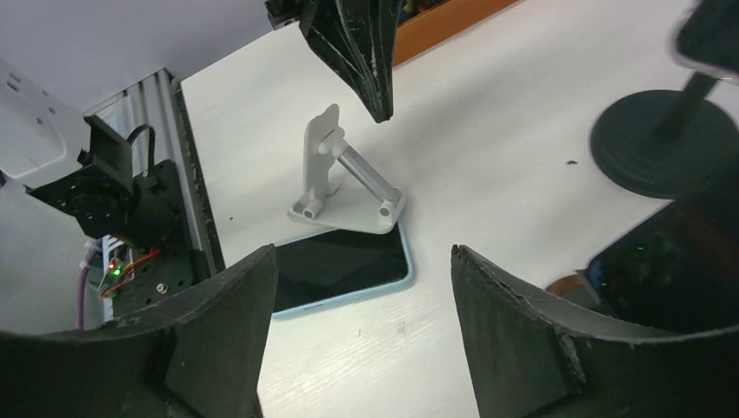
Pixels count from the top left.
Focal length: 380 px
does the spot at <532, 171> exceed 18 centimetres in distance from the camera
Yes

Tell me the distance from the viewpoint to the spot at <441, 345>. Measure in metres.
Approximately 0.314 metres

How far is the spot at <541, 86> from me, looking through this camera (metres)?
Approximately 0.407 metres

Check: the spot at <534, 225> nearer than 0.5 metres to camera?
Yes

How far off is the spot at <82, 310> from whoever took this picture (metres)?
Approximately 0.422 metres

